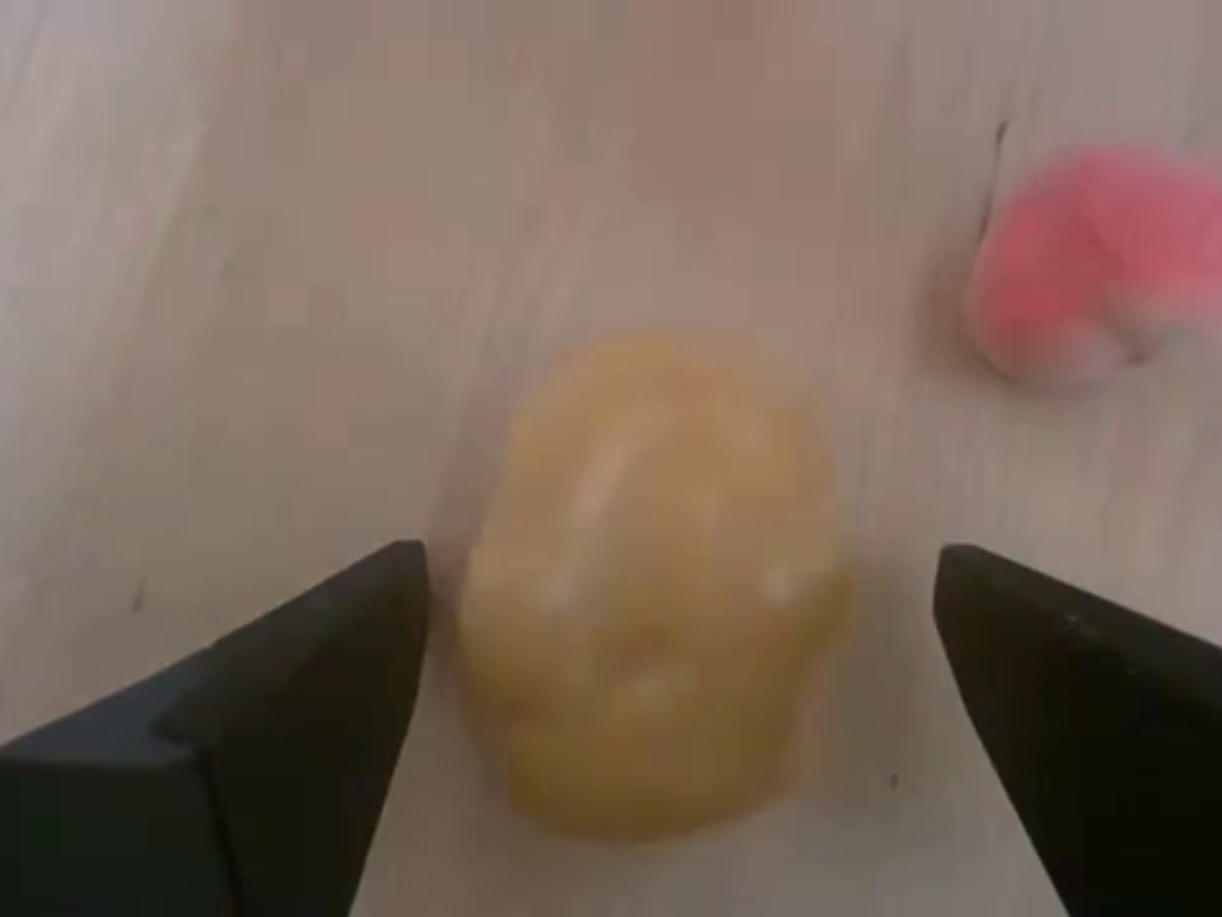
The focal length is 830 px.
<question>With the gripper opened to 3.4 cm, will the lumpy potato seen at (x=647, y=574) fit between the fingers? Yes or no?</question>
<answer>no</answer>
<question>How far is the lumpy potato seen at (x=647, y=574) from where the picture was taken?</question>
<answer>10.3 cm</answer>
